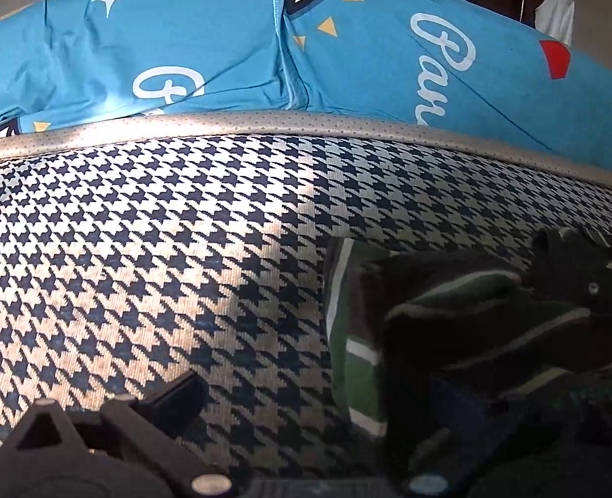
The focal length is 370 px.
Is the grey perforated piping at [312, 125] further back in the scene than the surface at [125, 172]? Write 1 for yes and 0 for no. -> 1
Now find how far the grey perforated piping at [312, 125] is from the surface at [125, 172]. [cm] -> 18.3 cm
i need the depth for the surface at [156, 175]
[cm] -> 29.3 cm
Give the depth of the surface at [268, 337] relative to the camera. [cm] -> 20.5 cm
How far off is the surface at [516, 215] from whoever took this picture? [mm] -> 305 mm
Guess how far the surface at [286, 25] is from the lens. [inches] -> 12.5 in
